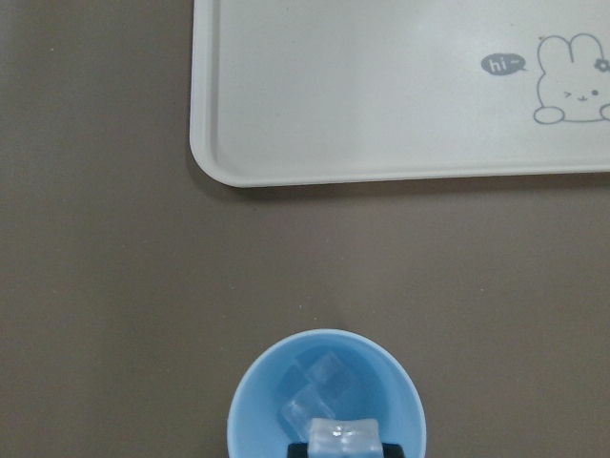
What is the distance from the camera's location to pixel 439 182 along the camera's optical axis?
0.27m

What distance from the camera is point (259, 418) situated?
0.21m

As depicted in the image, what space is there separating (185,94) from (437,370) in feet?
0.77

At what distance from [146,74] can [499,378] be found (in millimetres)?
294

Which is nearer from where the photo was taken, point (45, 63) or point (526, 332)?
point (526, 332)

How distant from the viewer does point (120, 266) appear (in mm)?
274

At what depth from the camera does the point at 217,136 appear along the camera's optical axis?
288 mm

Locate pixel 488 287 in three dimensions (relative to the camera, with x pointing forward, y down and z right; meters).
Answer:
(0.259, 0.035, 0.107)

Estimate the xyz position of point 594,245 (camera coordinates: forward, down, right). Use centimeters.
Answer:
(26.1, 1.1, 17.1)

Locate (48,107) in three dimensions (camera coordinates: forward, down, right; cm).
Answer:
(30.0, -8.2, -17.6)

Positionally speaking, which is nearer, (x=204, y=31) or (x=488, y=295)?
(x=488, y=295)

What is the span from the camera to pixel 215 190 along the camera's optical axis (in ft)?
0.92

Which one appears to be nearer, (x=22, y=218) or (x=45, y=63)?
(x=22, y=218)

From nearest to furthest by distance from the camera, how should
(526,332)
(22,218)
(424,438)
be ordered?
1. (424,438)
2. (526,332)
3. (22,218)

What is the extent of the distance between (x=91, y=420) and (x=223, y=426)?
0.08m

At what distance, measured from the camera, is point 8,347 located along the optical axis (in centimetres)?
26.7

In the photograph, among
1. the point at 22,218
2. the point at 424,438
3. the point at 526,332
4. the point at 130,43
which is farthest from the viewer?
the point at 130,43

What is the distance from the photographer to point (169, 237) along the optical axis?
276 millimetres

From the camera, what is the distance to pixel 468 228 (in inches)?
10.52

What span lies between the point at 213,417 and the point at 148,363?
0.165 ft

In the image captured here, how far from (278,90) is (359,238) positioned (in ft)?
0.37

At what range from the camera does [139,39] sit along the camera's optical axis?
0.31 metres

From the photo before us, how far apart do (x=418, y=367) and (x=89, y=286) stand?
0.20 meters
